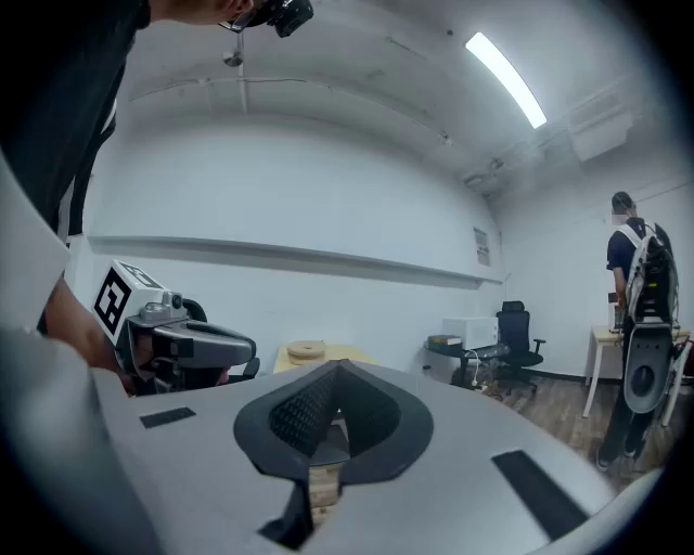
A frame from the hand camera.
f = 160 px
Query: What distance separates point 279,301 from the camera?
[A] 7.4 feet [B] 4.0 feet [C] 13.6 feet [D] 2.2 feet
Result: B
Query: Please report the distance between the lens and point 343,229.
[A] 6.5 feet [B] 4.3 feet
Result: B
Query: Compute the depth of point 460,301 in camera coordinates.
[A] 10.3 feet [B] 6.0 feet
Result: B
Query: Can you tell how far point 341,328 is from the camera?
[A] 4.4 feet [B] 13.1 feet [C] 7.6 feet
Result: A
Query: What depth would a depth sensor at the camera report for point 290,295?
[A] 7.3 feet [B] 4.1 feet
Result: B
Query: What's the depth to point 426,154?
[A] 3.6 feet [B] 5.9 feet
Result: B
